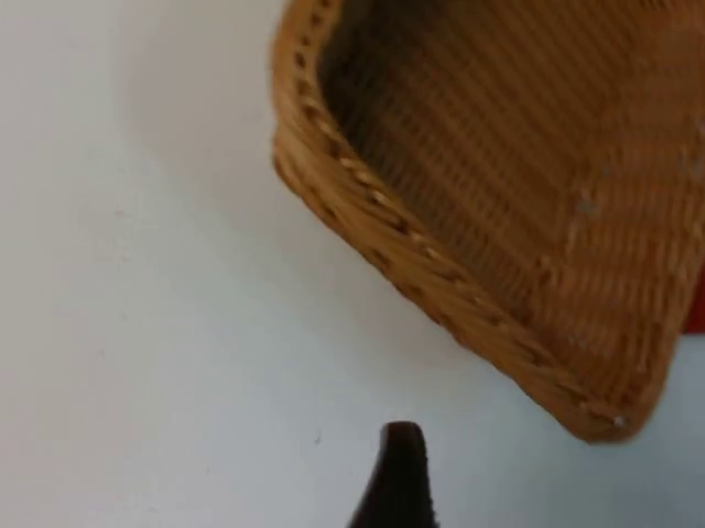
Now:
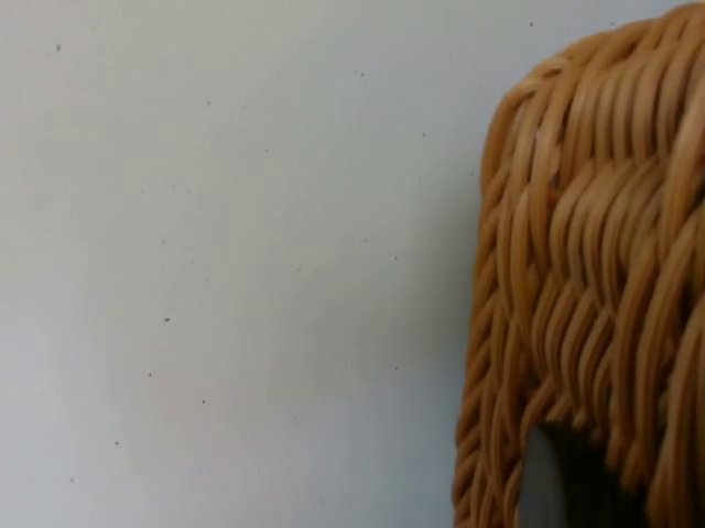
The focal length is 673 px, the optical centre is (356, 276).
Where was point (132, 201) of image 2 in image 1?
[64, 135]
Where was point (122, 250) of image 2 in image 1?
[72, 172]
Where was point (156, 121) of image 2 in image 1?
[58, 72]
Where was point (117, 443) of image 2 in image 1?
[130, 316]
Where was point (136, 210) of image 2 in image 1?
[69, 140]
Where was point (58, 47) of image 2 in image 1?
out of view
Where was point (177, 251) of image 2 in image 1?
[115, 162]
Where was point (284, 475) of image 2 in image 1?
[283, 315]
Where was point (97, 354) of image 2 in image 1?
[86, 253]
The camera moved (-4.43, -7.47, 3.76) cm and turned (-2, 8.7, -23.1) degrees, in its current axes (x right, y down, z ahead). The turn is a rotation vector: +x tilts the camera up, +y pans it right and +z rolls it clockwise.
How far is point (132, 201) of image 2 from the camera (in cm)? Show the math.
In image 1: (64, 135)
Lens distortion: small
Corrected for the turn = (64, 135) rotated by (2, -8.7, 23.1) degrees = (25, -35)
Parallax in y = -35 − 201 = -236 px
Pixels from centre = -35 − 276 = -311 px
Depth = (focal length × move down − pixels from centre × move ahead) / parallax = (673 × (-7.47) − (-311) × 3.76) / (-236) = (-5027.31 − (-1169.36)) / (-236) = -3857.95 / (-236) = 16.3 cm
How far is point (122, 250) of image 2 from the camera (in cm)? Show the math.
In image 1: (72, 172)
Lens distortion: small
Corrected for the turn = (72, 172) rotated by (2, -8.7, 23.1) degrees = (18, 6)
Parallax in y = 6 − 250 = -244 px
Pixels from centre = 6 − 276 = -270 px
Depth = (focal length × move down − pixels from centre × move ahead) / parallax = (673 × (-7.47) − (-270) × 3.76) / (-244) = (-5027.31 − (-1015.2)) / (-244) = -4012.11 / (-244) = 16.4 cm
